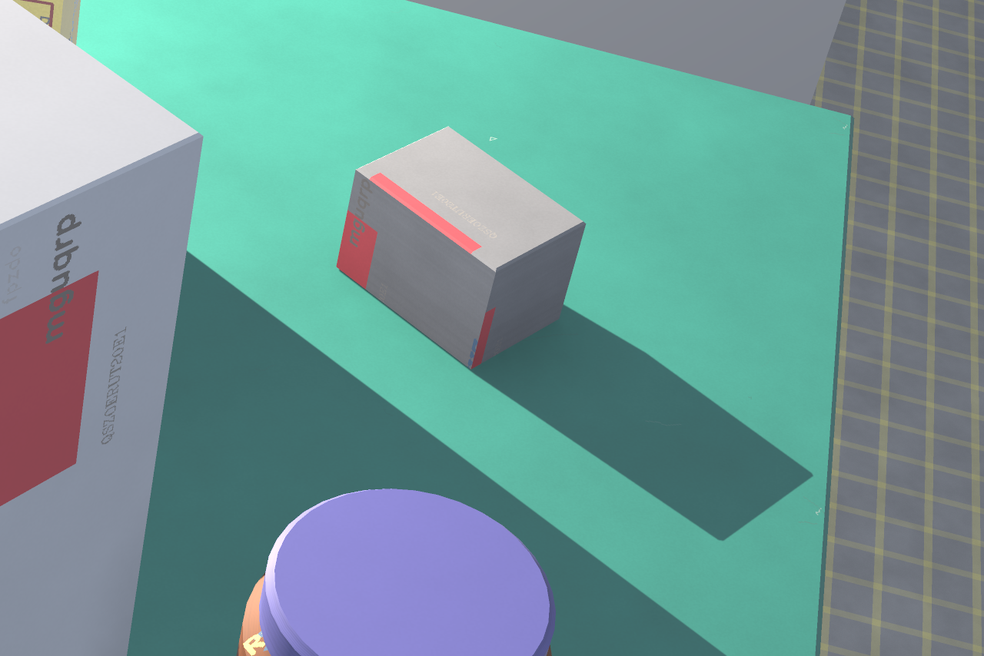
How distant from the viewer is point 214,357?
76.0 centimetres

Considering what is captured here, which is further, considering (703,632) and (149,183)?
(703,632)

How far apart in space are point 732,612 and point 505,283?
13.2 cm

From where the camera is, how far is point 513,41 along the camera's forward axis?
94.2 centimetres

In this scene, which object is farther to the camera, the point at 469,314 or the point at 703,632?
the point at 469,314

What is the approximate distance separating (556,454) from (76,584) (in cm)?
24.1

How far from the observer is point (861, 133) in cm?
249.7

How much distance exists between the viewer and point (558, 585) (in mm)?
711

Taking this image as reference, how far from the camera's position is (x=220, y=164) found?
840 mm

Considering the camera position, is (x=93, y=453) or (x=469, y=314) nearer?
(x=93, y=453)

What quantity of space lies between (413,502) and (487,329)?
0.615ft

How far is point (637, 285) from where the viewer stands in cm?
83.5

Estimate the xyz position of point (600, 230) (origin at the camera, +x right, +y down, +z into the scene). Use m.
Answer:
(0.040, -0.036, 0.856)

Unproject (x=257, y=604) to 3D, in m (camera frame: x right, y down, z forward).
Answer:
(-0.058, 0.069, 0.576)

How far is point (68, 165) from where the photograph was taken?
46.8cm

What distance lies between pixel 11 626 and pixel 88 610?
0.028m

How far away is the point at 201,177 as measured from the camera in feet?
2.729
